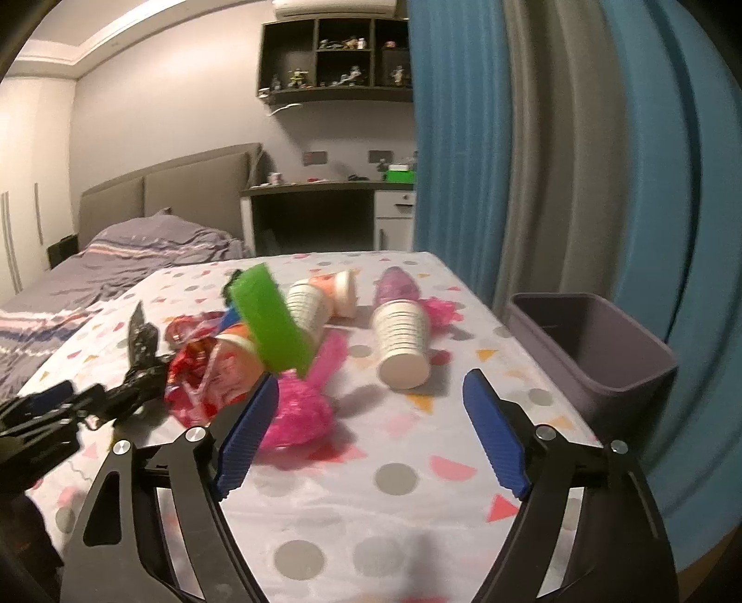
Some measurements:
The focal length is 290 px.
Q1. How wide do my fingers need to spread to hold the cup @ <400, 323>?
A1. 5.1 cm

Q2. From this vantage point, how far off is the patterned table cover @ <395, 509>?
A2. 16.5 cm

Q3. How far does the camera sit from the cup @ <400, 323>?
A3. 29.4 cm

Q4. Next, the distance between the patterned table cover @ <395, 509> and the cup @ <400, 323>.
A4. 18.1 cm

